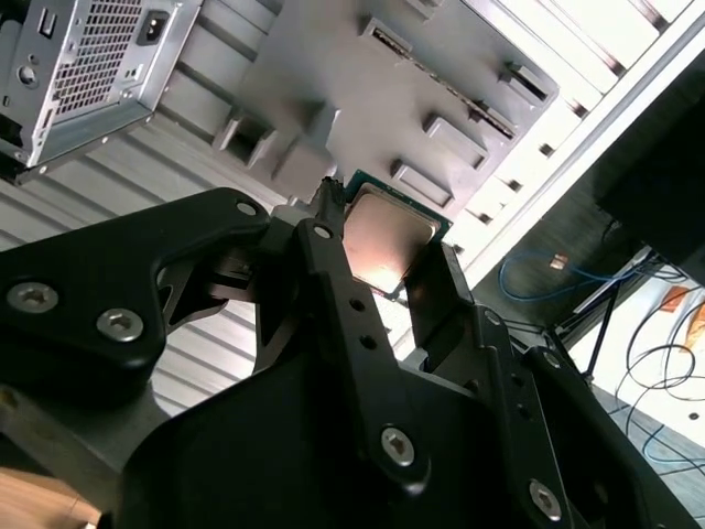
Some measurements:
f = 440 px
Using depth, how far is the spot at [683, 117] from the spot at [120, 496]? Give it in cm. 149.9
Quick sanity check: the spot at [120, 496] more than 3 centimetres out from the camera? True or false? True
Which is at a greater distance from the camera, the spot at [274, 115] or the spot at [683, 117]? spot at [683, 117]
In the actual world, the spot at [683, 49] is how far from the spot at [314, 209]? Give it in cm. 37.1
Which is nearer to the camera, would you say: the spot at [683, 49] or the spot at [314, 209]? spot at [314, 209]
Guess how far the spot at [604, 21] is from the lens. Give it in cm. 33.1
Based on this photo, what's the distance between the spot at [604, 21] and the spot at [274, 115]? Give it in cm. 26.7
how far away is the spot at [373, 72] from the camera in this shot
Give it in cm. 34.5
